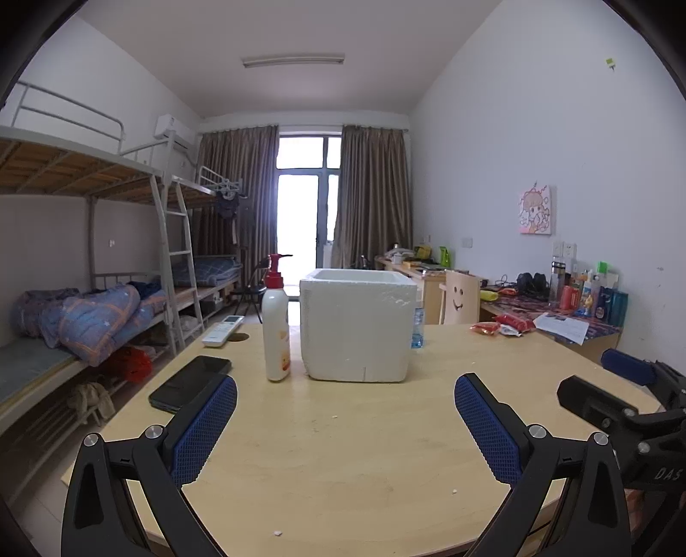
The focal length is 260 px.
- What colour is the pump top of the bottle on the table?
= Red
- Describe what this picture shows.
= A dorm-style room with metal bunk beds on the left, a curtained glass door at the back and desks along the right, seen over a light wooden table holding a white foam box, a pump bottle and a few other items, with gripper jaws in the foreground.
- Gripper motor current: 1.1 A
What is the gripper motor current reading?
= The gripper motor current is 1.1 A.
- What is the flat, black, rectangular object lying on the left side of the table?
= It is a phone.
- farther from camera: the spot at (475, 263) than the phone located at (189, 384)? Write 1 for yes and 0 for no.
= 1
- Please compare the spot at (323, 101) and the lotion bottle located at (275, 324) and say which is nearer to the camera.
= lotion bottle located at (275, 324)
